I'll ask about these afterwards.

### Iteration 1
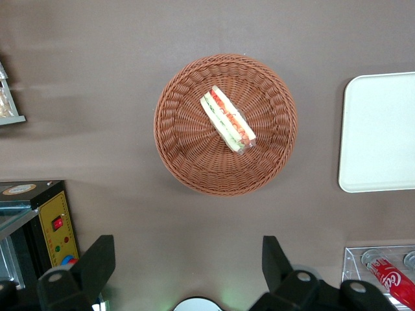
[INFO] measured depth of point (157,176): 600 mm
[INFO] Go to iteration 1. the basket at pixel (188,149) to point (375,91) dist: 421 mm
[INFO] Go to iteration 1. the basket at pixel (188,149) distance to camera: 568 mm

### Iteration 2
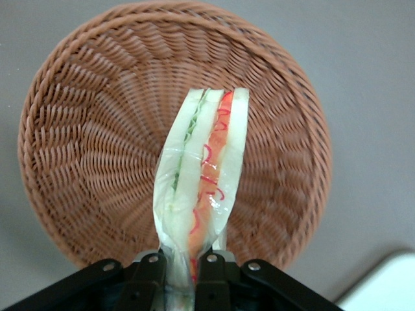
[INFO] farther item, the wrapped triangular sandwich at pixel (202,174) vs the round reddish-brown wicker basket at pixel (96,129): The round reddish-brown wicker basket
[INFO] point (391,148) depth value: 267 mm
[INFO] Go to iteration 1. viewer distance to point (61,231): 582 mm
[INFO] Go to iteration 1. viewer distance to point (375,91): 533 mm
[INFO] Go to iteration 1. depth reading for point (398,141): 561 mm
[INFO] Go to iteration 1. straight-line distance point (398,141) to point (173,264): 617 mm
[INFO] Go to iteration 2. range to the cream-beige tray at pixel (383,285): 302 mm
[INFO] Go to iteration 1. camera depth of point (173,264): 667 mm
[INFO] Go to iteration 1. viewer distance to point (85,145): 583 mm
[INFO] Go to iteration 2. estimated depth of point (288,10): 244 mm
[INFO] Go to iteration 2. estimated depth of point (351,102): 259 mm
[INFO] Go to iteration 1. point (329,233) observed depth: 630 mm
